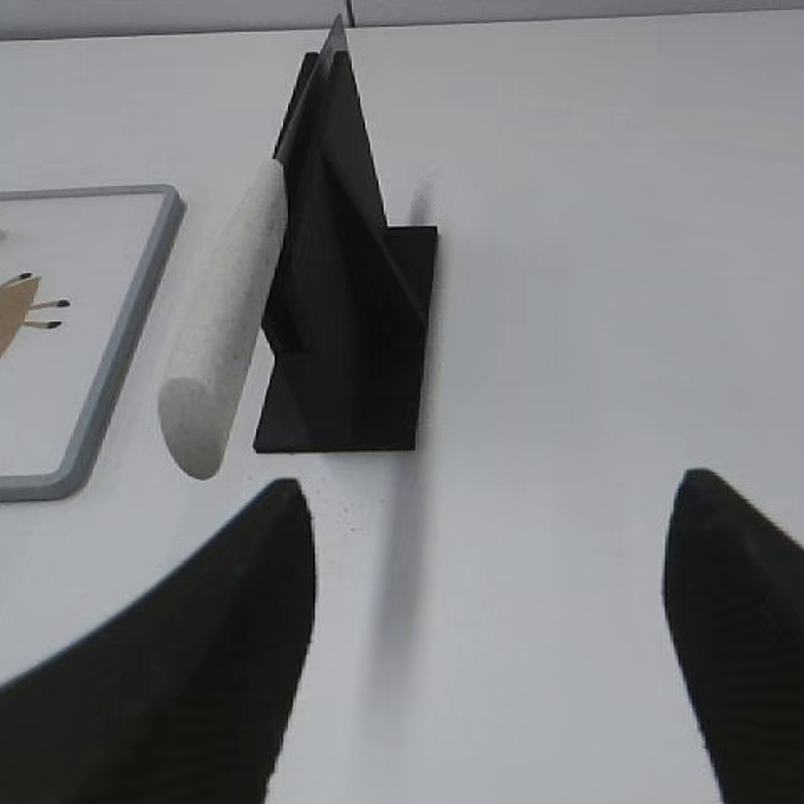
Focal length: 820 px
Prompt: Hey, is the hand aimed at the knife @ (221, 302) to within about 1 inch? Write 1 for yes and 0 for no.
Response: 0

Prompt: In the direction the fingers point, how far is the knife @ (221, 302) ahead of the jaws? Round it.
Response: Close to 15 centimeters.

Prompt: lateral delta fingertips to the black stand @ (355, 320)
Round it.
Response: 6 centimeters to the left, approximately.

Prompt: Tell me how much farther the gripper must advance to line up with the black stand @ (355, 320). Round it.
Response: Something like 28 centimeters.

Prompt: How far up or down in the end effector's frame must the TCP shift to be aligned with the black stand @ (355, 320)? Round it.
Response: Shift 7 centimeters down.

